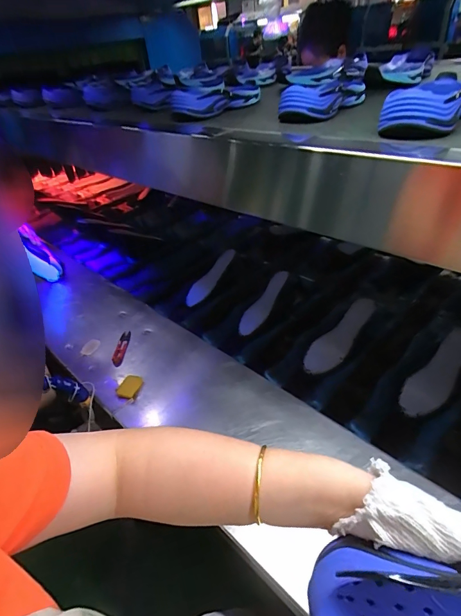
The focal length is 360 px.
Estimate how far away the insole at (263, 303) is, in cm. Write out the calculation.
Edges: (288, 272), (239, 335)
True size across the line of sight ≈ 19.4 cm
Size in the image = √((288 - 239)² + (335 - 272)²) = 80 px
Depth = focal length × true size / size in the image = 360 × 19.4 / 80 = 87.3 cm
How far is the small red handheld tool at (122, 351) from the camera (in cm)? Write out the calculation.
Edges: (128, 331), (116, 367)
True size across the line of sight ≈ 8.4 cm
Size in the image = √((128 - 116)² + (367 - 331)²) = 38 px
Depth = focal length × true size / size in the image = 360 × 8.4 / 38 = 79.6 cm
